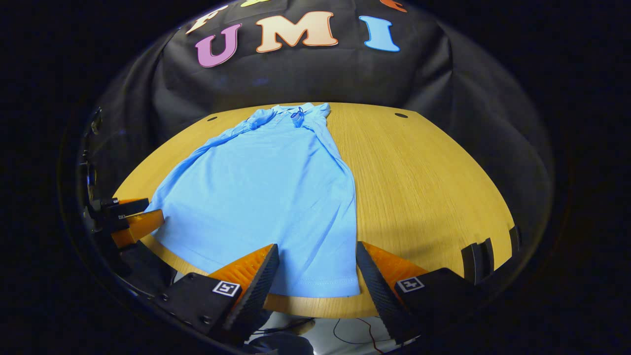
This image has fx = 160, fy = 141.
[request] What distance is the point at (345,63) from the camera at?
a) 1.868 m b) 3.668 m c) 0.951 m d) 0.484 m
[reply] d
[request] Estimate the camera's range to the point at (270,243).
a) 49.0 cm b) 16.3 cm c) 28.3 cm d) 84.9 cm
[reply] b
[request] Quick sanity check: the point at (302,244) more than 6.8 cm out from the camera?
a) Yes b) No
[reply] a
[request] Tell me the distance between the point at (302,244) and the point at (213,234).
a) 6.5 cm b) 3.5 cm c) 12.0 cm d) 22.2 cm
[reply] c
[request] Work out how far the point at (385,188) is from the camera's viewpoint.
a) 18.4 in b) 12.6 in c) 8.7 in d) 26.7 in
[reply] c
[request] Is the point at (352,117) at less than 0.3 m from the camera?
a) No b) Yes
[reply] a
